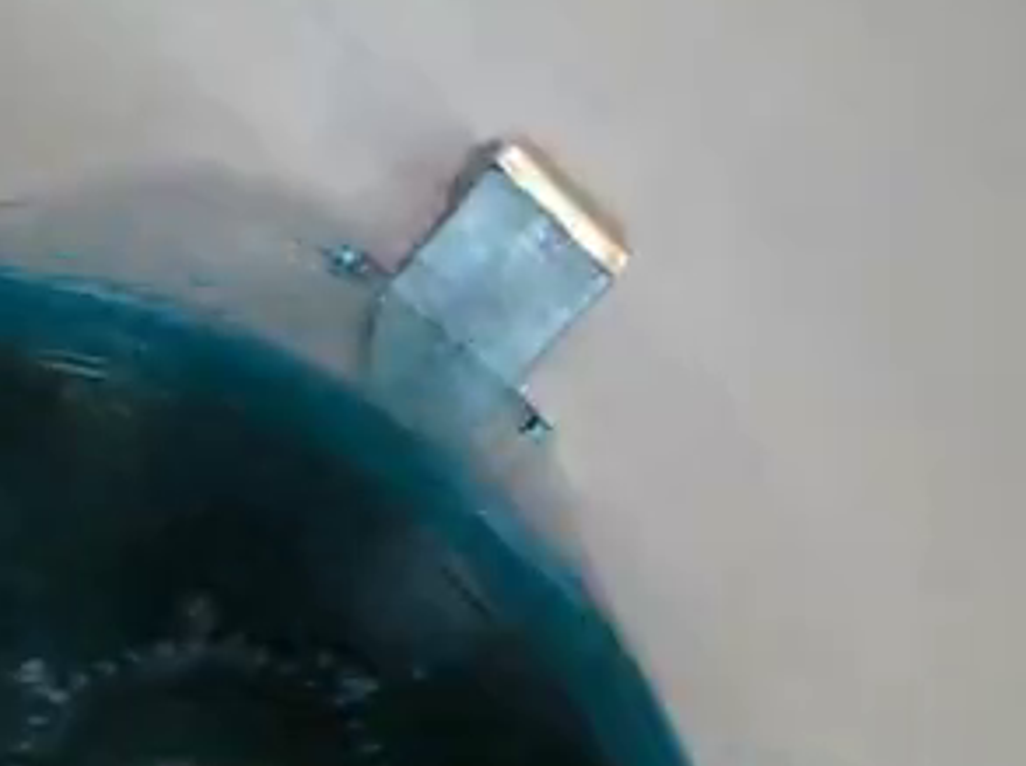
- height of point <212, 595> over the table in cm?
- Point <212, 595> is 26.1 cm above the table.
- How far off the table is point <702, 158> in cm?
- Measured up from the table, point <702, 158> is at 0.0 cm.
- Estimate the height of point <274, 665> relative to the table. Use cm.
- Relative to the table, the height of point <274, 665> is 26.2 cm.
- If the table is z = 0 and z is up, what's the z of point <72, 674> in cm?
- Point <72, 674> is 26.2 cm above the table.
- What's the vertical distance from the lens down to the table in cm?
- The camera is 41.5 cm above the table.
